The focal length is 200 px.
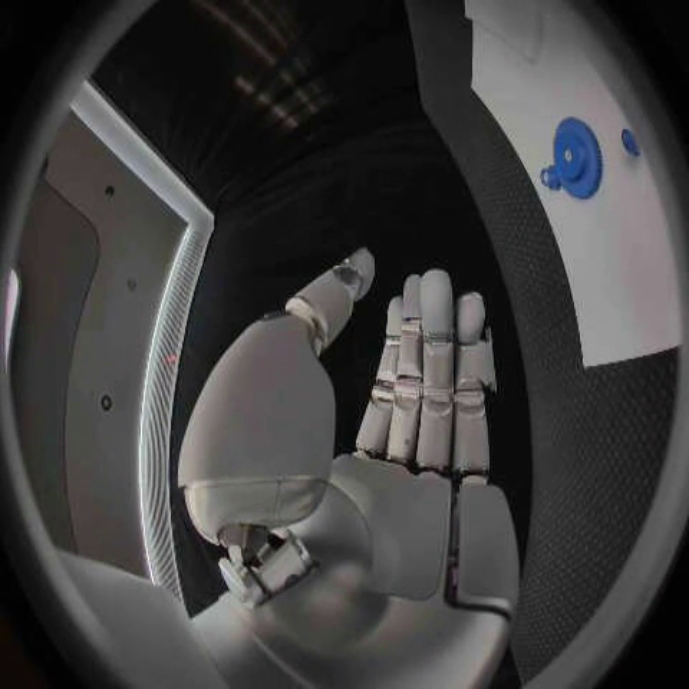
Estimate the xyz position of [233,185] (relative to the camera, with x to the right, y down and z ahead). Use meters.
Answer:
(-0.886, -0.994, 1.179)

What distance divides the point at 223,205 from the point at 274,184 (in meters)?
0.559

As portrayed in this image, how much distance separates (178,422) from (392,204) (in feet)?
5.450

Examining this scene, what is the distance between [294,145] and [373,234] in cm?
84.9

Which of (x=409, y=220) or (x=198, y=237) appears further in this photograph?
(x=198, y=237)

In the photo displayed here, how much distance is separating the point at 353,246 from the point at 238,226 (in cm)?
96.6

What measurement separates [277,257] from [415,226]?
69.6cm

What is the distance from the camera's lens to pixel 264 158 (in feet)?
3.477

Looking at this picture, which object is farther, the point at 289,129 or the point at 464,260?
the point at 289,129

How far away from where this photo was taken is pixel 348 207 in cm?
89.3

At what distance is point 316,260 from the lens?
874 millimetres

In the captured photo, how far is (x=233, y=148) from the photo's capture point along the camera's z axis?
92.2 cm

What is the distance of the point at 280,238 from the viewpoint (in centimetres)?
99.9

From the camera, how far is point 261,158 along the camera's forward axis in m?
1.054

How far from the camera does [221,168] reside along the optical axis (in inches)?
40.21

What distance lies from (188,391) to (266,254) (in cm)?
86.3

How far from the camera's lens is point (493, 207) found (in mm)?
262

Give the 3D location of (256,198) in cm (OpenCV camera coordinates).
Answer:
(-67.8, -87.5, 121.2)

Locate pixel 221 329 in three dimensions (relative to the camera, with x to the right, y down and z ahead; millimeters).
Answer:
(-734, -79, 1010)

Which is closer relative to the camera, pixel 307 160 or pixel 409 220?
pixel 409 220

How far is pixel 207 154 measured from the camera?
88.3 centimetres
